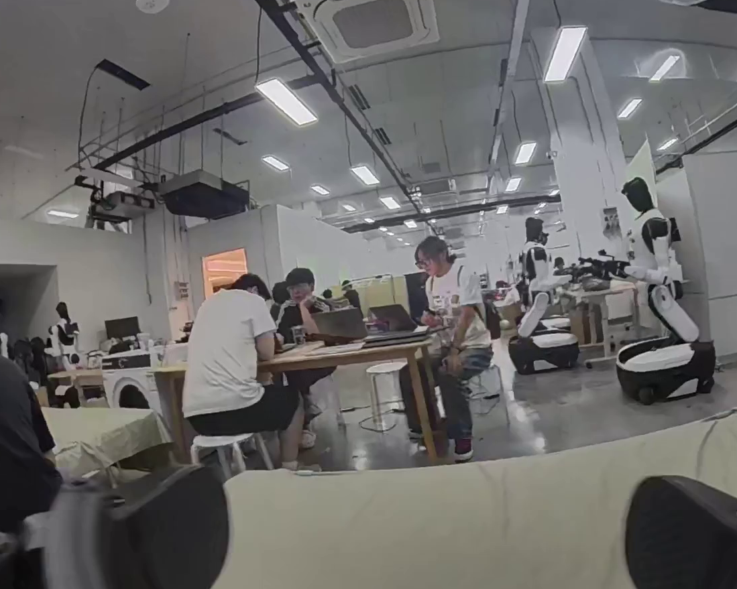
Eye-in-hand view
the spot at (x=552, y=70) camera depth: 369 cm
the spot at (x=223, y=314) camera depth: 184 cm
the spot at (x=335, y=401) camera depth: 307 cm
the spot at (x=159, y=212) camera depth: 703 cm
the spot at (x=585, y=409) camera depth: 228 cm
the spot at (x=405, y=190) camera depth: 832 cm
